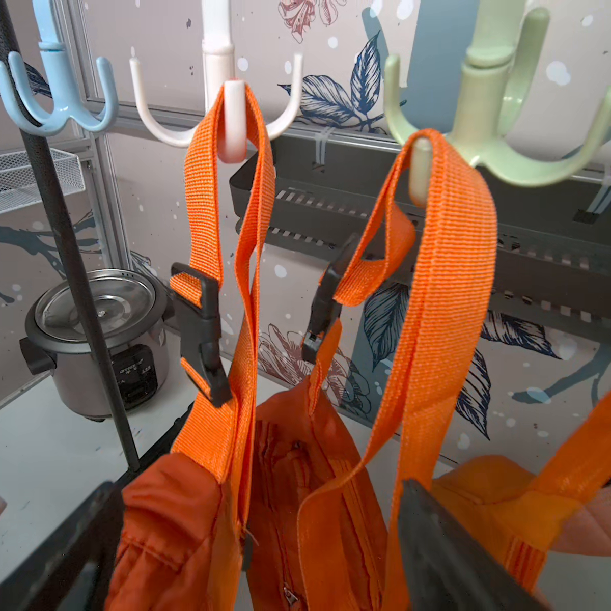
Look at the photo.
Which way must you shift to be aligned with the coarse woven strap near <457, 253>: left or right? right
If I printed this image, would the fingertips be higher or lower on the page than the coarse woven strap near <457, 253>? lower
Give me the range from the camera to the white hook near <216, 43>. approximately 6.0 inches
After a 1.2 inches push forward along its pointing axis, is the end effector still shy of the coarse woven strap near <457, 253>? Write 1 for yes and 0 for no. 1
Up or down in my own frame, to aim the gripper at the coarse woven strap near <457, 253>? up
